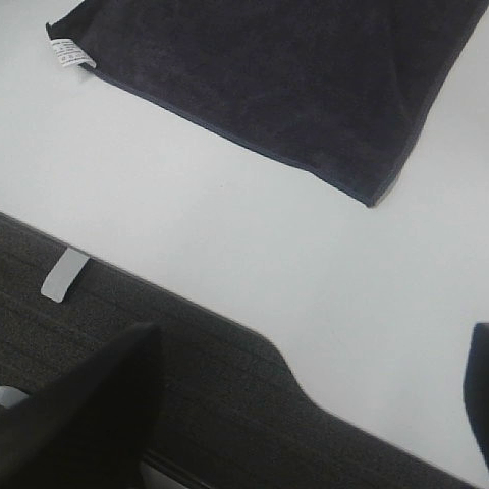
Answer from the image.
1. in gripper-cam coordinates, is the small white tag @ <70, 55> an up move or a down move? Tell me briefly.
Should be up.
2. How far away is the dark charcoal towel @ <324, 86> from the hand's fingertips? Tell me briefly.
34.0 cm.
3. How far sideways must you move the gripper to be aligned with the small white tag @ <70, 55>? Tell me briefly.
Maybe 20.0 cm left.
4. What advance is still needed to bring the fingertips level with the small white tag @ <70, 55>? Answer in a sentence.
That'd be 36.6 cm.
